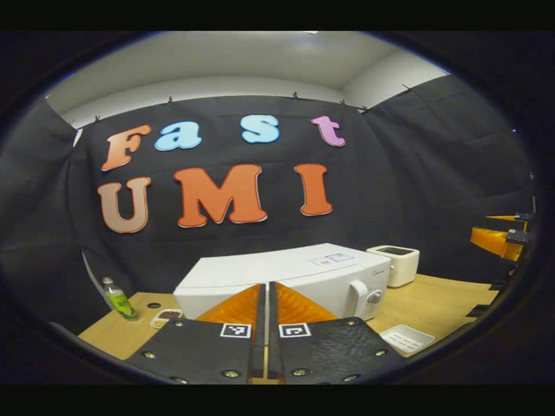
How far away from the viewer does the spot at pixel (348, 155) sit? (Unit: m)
Estimated at 0.702 m.
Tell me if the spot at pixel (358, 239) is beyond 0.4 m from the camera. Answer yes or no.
Yes.
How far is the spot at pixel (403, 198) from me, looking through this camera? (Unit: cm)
Around 67.5 cm.
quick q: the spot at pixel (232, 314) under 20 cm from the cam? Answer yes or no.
Yes.
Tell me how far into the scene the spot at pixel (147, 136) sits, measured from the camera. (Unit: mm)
The camera is 600 mm from the spot at pixel (147, 136).
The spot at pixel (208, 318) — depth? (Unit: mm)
It's 80 mm away.
